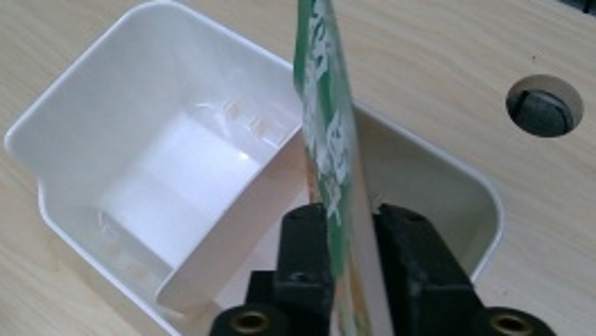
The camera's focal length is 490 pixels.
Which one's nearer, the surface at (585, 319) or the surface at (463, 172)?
The surface at (463, 172) sits closer.
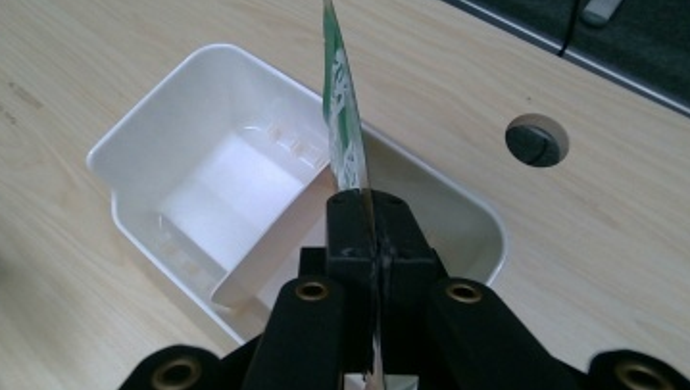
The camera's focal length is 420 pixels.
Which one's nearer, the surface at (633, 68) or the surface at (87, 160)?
The surface at (87, 160) sits closer.
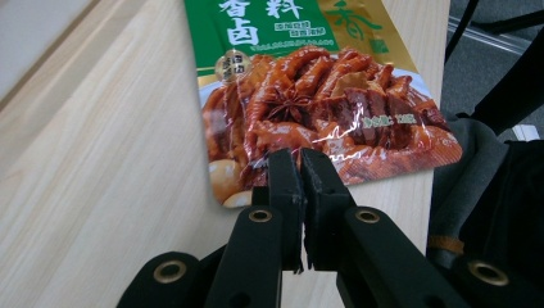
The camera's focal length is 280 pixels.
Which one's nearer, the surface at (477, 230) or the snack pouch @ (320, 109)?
The snack pouch @ (320, 109) sits closer.
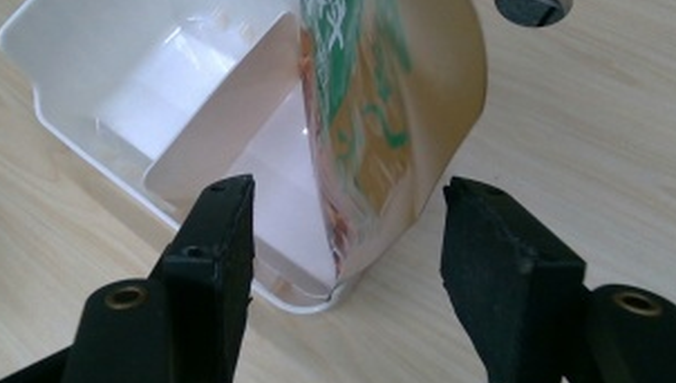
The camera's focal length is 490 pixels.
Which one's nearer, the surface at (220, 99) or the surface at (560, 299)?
The surface at (560, 299) sits closer.
